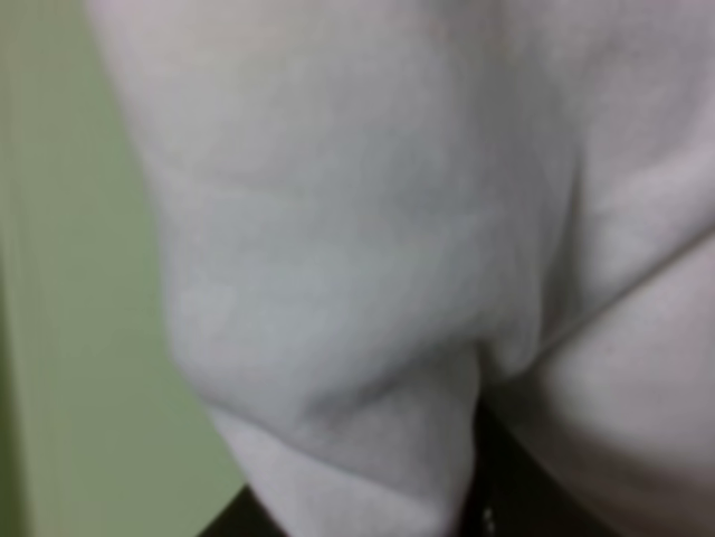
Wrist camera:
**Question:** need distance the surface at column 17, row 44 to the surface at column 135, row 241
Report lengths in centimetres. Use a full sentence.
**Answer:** The surface at column 17, row 44 and the surface at column 135, row 241 sit about 6.7 centimetres from each other.

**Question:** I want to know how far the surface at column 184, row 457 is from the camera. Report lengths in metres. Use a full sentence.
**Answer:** Relative to the camera, the surface at column 184, row 457 sits at a depth of 0.185 metres.

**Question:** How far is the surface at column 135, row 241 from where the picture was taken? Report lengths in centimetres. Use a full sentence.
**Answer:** The distance from the camera to the surface at column 135, row 241 is 18.3 centimetres.

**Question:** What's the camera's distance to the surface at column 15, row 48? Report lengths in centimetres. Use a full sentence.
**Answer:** The surface at column 15, row 48 lies at roughly 19.2 centimetres from the camera.

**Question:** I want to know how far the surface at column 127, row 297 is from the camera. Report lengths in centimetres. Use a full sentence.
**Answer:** The depth of the surface at column 127, row 297 is 18.6 centimetres.

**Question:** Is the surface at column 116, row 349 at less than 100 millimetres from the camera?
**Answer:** no

